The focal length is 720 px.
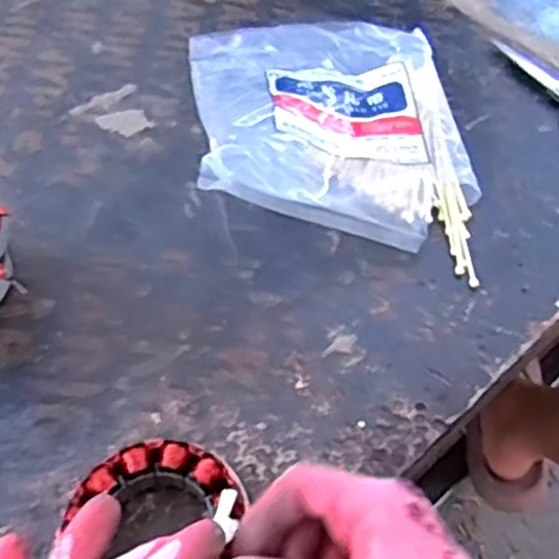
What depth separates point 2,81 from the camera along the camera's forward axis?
569mm

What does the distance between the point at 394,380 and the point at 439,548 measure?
13.3 centimetres

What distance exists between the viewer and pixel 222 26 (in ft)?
2.06

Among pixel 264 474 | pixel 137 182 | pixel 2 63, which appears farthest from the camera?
pixel 2 63

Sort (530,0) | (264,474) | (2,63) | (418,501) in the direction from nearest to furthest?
1. (418,501)
2. (264,474)
3. (2,63)
4. (530,0)

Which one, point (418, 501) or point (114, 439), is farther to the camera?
point (114, 439)

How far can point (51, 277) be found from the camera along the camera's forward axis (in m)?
0.46

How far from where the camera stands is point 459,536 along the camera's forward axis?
0.93 meters

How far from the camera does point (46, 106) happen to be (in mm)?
557

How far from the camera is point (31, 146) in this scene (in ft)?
1.72

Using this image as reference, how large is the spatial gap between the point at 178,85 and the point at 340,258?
0.711 ft

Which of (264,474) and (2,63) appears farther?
(2,63)

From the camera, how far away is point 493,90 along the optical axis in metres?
0.59

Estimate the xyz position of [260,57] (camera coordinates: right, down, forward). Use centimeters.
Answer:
(-1.7, -18.7, 59.1)

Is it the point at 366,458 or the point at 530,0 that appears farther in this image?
the point at 530,0

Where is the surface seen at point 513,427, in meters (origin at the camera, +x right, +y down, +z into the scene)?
(0.237, 0.148, 0.732)

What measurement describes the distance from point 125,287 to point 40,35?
10.87 inches

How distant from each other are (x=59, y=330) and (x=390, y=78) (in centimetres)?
31.7

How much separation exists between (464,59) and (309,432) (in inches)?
14.68

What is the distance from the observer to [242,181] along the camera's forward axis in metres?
0.43

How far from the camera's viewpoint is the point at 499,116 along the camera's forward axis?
0.57m

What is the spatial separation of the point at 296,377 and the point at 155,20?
1.229 ft

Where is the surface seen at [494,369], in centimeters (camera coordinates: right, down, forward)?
(13.0, 5.4, 43.5)
